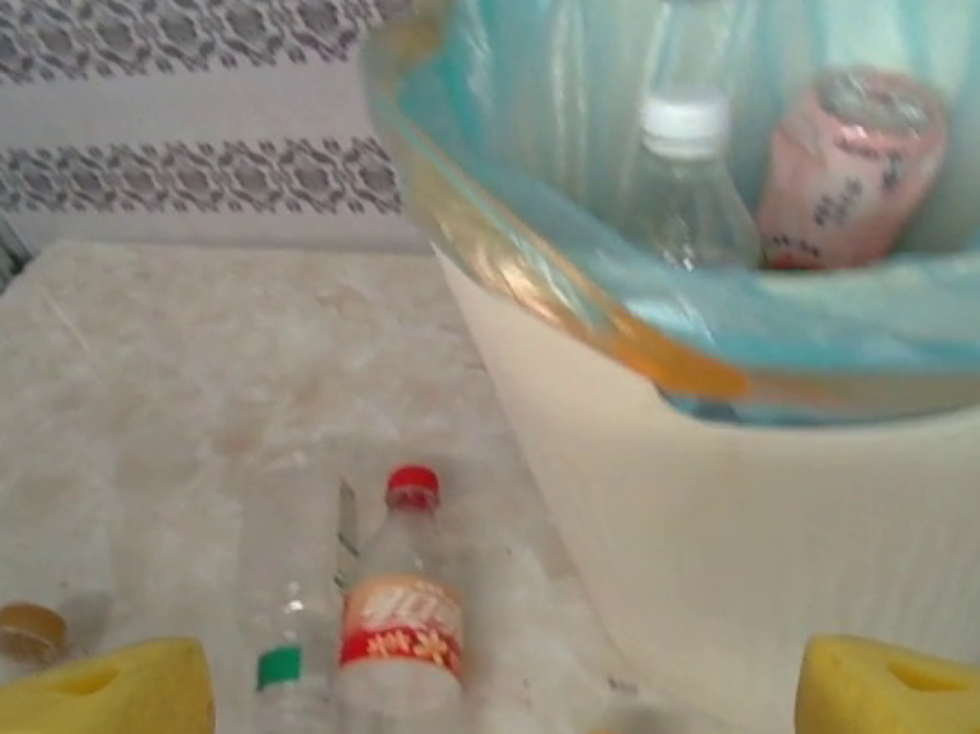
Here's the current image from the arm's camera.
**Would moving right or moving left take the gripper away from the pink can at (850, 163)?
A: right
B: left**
B

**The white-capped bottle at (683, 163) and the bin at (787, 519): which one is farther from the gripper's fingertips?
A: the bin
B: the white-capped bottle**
B

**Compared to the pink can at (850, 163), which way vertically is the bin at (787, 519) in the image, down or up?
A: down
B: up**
A

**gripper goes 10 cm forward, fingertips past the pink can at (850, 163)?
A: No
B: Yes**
A

